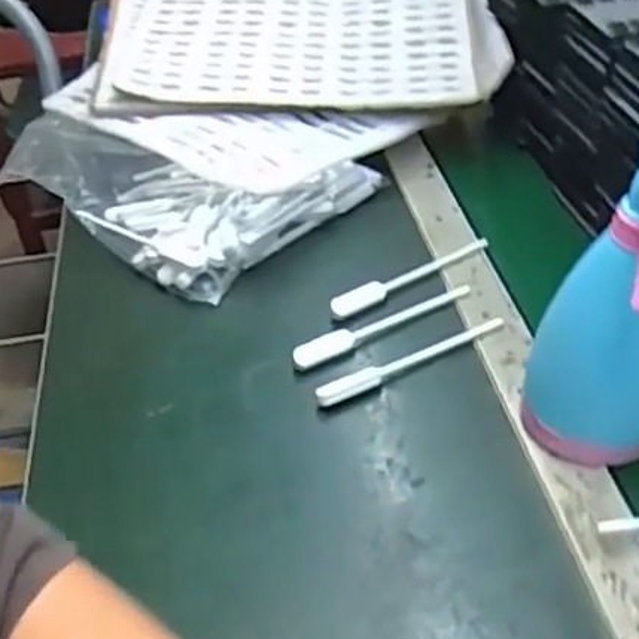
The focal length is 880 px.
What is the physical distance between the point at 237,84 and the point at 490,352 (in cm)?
35.1

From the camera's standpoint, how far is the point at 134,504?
518mm

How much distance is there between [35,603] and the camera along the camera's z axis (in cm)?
35.3

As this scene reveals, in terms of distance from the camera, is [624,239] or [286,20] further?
[286,20]

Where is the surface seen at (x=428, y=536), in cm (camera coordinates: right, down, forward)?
(6.0, 12.0, 48.7)

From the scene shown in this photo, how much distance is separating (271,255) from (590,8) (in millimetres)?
304

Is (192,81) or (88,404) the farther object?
(192,81)

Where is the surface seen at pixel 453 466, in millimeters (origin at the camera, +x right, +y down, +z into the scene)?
(79, 87, 522)

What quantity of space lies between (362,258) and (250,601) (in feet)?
1.106

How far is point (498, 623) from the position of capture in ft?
1.455

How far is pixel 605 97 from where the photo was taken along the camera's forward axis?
2.012 feet

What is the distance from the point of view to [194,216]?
2.315 feet

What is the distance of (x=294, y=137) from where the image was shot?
0.736m

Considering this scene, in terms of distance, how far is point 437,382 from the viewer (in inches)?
22.84

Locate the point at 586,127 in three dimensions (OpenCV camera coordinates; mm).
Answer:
(200, -144, 653)

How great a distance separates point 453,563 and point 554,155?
0.388m

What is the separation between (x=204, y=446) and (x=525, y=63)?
44.4 cm

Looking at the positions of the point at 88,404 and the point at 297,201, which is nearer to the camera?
the point at 88,404

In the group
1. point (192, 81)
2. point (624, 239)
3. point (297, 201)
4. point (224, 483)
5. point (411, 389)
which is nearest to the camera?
point (624, 239)

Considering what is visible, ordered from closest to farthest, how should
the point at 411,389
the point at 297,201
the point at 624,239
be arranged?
1. the point at 624,239
2. the point at 411,389
3. the point at 297,201

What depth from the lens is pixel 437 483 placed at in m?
0.513

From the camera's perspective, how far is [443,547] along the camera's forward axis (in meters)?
0.481

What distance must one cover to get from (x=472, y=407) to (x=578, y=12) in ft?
1.021
